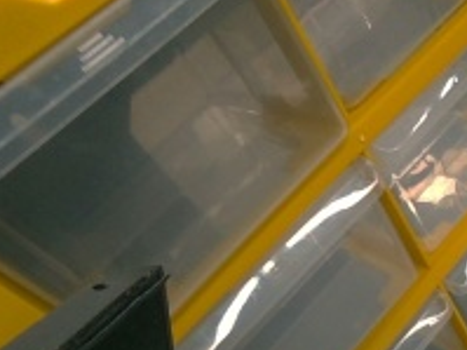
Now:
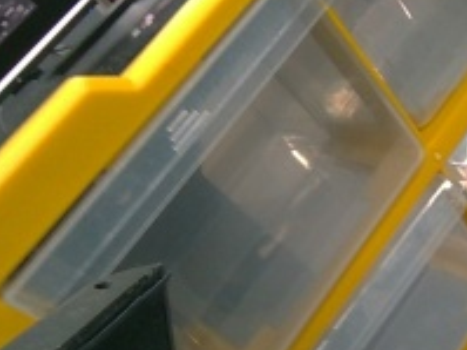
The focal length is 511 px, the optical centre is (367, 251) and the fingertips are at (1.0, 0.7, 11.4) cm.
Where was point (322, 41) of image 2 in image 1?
[259, 3]
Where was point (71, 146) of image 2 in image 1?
out of view
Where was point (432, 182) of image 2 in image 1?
[354, 162]
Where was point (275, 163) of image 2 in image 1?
[194, 112]
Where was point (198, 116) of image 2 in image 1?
[113, 41]
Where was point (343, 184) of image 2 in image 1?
[266, 152]
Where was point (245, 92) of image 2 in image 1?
[167, 28]
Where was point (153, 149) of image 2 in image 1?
[60, 65]
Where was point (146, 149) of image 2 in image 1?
[53, 64]
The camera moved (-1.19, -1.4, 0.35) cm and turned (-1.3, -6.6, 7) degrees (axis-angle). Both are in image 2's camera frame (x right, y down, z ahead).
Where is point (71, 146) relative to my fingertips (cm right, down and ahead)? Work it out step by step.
Match in image 1: out of view, so can't triangulate
Estimated depth: about 12.0 cm
Right of the camera = (x - centre x) * depth / focal length = (71 - 367) * 12.0 / 511 = -7.0 cm
Down from the camera = (y - centre y) * depth / focal length = (146 - 251) * 12.0 / 511 = -2.5 cm
Offset = (right, down, depth) - fingertips = (-7.0, -2.5, 12.0) - (1.0, 0.7, 11.4) = (-8.0, -3.2, 0.6) cm
Would closing now pinch that exact spot? no
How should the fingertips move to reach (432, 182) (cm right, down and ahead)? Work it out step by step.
Match in image 1: (354, 162)
Lens distortion: small
Without the rotation = (354, 162) rotated by (1.3, 6.6, -7) degrees = (401, 148)
Parallax in y = 148 - 182 = -34 px
Pixels from centre = 148 - 251 = -103 px
Depth = (focal length * move down - pixels from centre * move ahead) / parallax = (511 * (-1.4) - (-103) * 0.35) / (-34) = (-715.4 - (-36.05)) / (-34) = -679.35 / (-34) = 20.0 cm
Right of the camera = (x - centre x) * depth / focal length = (432 - 367) * 20.0 / 511 = 2.5 cm
Down from the camera = (y - centre y) * depth / focal length = (182 - 251) * 20.0 / 511 = -2.7 cm
Offset = (right, down, depth) - fingertips = (2.5, -2.7, 20.0) - (1.0, 0.7, 11.4) = (1.5, -3.4, 8.6) cm
Would closing now pinch that exact spot? no
